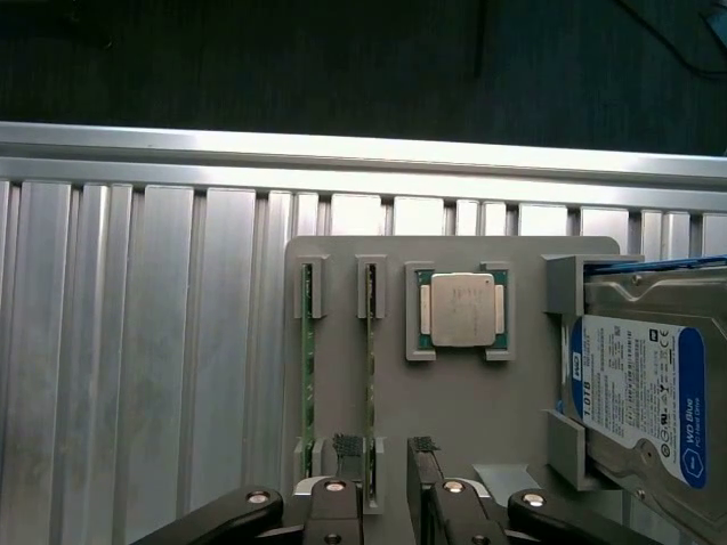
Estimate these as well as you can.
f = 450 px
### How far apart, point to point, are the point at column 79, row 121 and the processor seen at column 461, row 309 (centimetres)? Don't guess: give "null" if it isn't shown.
Just about 122.3 cm.

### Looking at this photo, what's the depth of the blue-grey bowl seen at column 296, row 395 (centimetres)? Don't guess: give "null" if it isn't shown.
null

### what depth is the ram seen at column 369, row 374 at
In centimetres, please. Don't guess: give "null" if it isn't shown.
26.5 cm.

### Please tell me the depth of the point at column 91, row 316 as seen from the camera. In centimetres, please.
Estimated at 28.3 cm.

